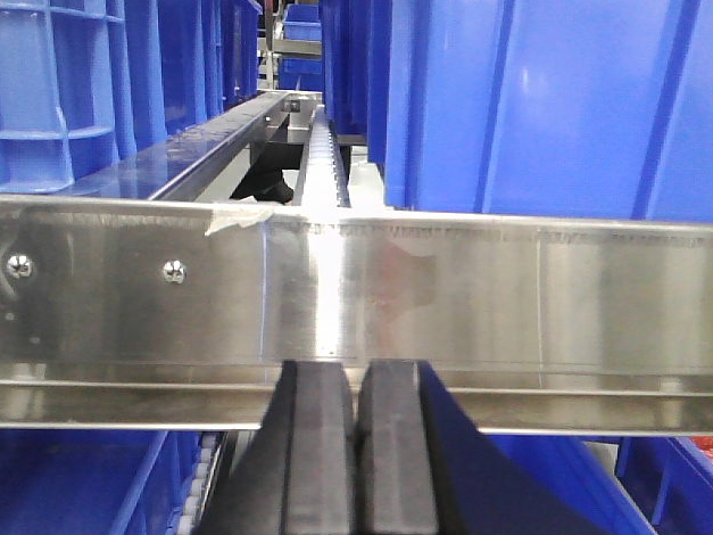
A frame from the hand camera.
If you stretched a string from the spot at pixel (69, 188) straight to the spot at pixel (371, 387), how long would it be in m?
0.202 m.

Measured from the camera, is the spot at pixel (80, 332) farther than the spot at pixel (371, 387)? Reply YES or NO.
YES.

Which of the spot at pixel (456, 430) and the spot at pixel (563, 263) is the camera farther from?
The spot at pixel (563, 263).

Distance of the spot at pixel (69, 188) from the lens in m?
0.248 m.

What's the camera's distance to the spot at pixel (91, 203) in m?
0.220 m.

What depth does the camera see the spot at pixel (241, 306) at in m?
0.224 m.

